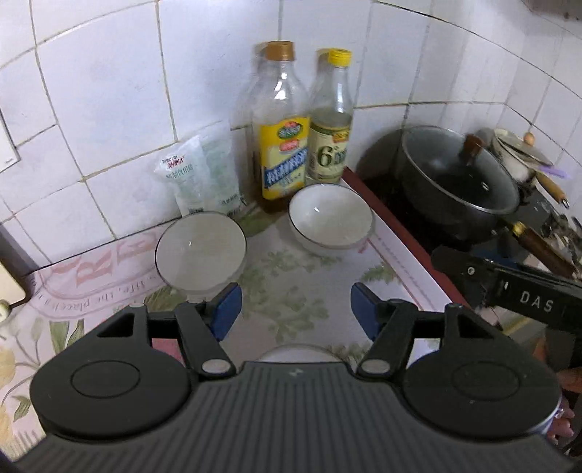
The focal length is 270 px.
1. Give the pixel coordinates of the flowered plastic tablecloth. (Use "N/A" if it's out of view.)
(x=298, y=290)
2. Is the spot at (x=201, y=286) at less than 0.2 metres from the camera? Write 1 for yes and 0 for no.
0
